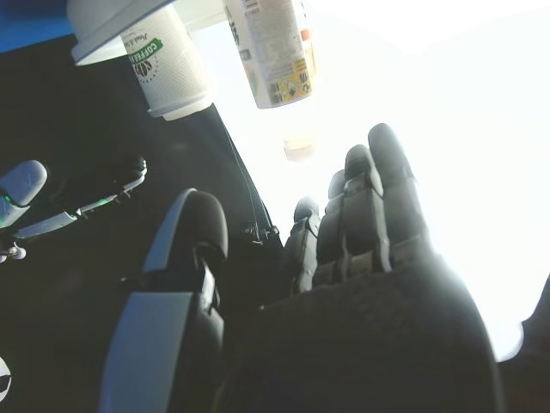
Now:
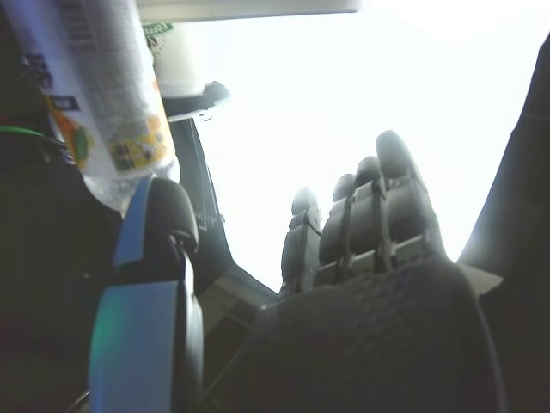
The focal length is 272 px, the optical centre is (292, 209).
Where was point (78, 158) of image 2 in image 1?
moved
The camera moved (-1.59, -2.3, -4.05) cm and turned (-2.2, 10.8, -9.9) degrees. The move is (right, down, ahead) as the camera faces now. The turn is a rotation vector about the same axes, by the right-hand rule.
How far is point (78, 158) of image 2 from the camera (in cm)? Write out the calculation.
Match in image 1: it moved, so can't triangulate
Depth: about 15.0 cm
